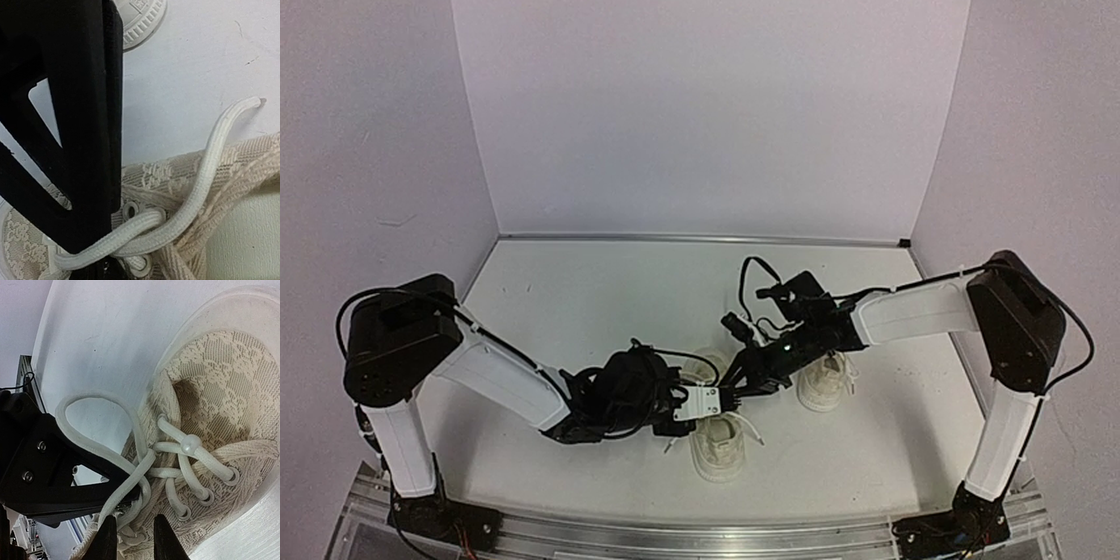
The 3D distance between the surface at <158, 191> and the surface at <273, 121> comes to 3.5 inches.
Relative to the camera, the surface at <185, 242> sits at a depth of 3.0 inches.
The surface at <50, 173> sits 3.6 inches from the camera.
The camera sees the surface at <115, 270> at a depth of 3.1 inches.
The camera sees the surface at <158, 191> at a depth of 3.5 inches.
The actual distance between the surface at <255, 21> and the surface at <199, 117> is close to 3.3 inches.
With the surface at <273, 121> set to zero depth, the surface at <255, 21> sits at 0.9 inches.
